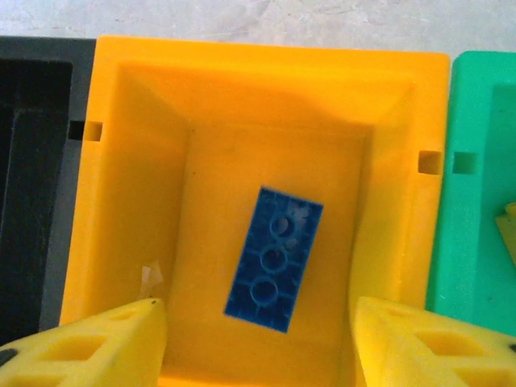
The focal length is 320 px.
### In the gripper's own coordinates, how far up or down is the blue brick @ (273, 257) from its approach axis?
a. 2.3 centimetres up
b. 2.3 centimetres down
b

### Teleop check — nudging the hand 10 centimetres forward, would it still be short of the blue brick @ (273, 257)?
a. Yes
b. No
b

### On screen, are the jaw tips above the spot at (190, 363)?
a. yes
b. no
a

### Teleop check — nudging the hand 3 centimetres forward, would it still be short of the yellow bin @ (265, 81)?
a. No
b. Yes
b

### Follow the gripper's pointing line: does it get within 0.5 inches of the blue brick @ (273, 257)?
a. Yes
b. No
b

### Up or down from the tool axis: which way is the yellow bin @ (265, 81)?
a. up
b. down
a

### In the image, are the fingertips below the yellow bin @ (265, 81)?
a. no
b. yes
b

